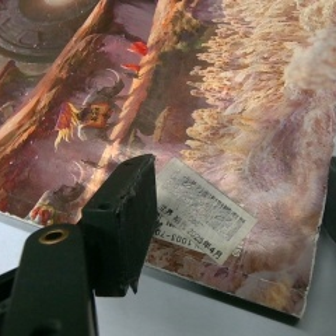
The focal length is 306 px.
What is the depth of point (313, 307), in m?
0.10
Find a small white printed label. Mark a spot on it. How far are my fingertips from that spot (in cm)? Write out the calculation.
Where the fingertips would meet: pixel (239, 185), depth ≈ 11.2 cm
Small white printed label: pixel (203, 209), depth ≈ 9.8 cm
Ahead = object depth − fingertip depth = 9.8 − 11.2 = -1.4 cm
Right of the fingertips ≈ -1.3 cm
Down from the fingertips ≈ 0.7 cm
Total distance = √(ahead² + right² + down²) = √((-1.4)² + (-1.3)² + 0.7²) = 2.0 cm
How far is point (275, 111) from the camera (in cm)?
11.9
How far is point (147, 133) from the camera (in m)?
0.12
